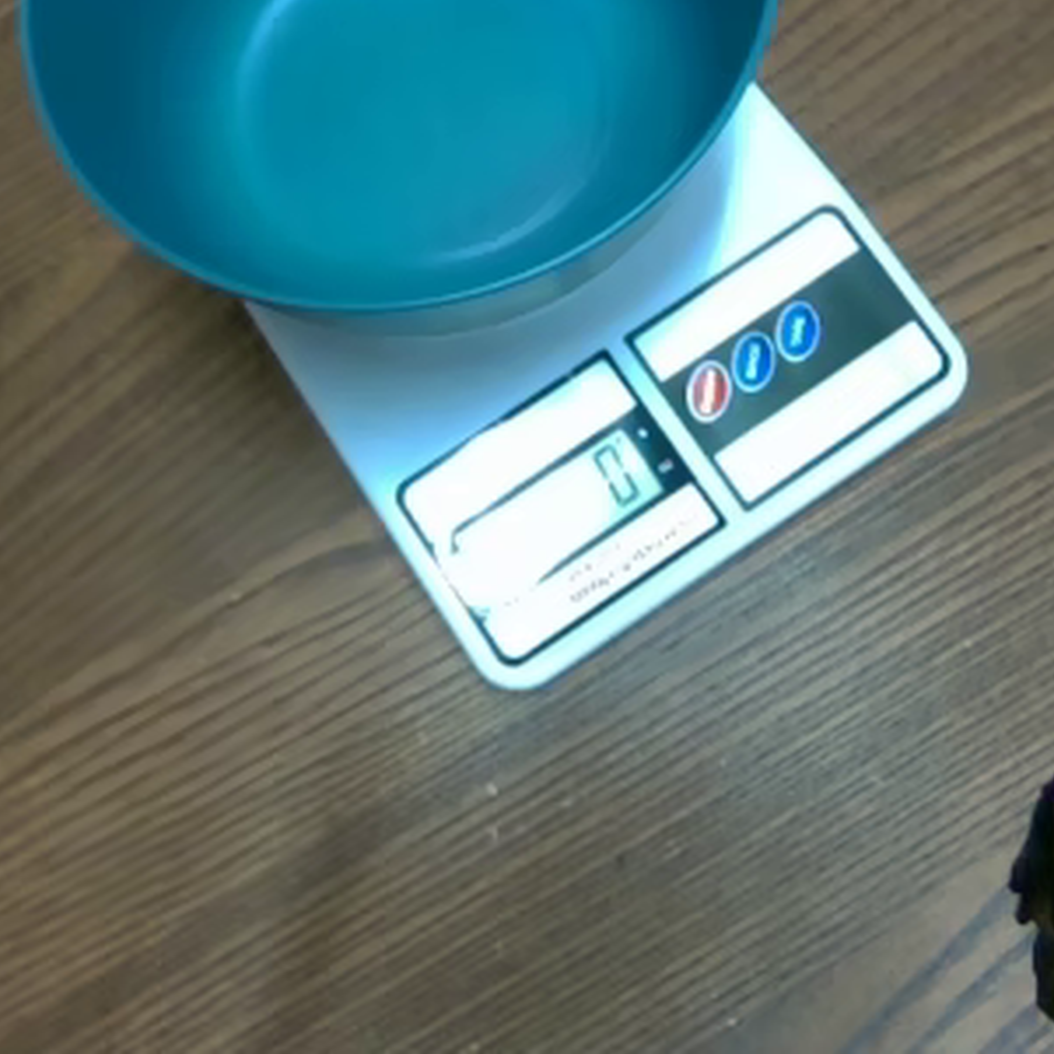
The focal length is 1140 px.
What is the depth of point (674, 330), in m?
0.302
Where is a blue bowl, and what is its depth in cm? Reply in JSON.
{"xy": [400, 5], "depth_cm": 31.2}
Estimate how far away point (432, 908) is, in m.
0.291
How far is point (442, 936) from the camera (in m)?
0.289
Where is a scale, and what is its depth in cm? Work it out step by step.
Position in the image: (586, 442)
Edges: (378, 510), (855, 203)
Apparent span = √((855 - 378)² + (510 - 203)²) = 567 px
Real span ≈ 15.2 cm
Distance = focal length × real span / apparent span = 1140 × 15.2 / 567 = 30.6 cm
